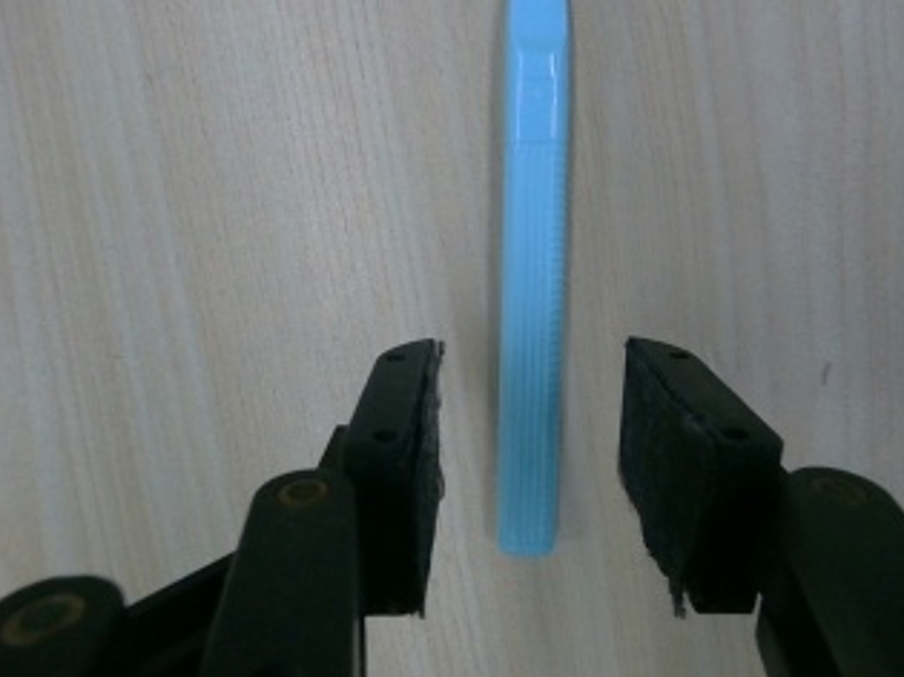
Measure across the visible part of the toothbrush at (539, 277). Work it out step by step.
True size ≈ 1.2 cm
Edge pixels: (504, 277), (565, 278)
Size in the image = √((565 − 504)² + (278 − 277)²) = 61 px
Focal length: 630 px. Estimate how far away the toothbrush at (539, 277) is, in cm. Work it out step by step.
Depth = focal length × true size ÷ size in the image = 630 × 1.2 ÷ 61 = 12.4 cm
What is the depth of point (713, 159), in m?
0.126
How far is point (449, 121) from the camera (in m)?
0.128
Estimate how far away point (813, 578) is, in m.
0.056
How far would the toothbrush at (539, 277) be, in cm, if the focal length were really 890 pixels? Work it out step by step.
Depth = focal length × true size ÷ size in the image = 890 × 1.2 ÷ 61 = 17.5 cm
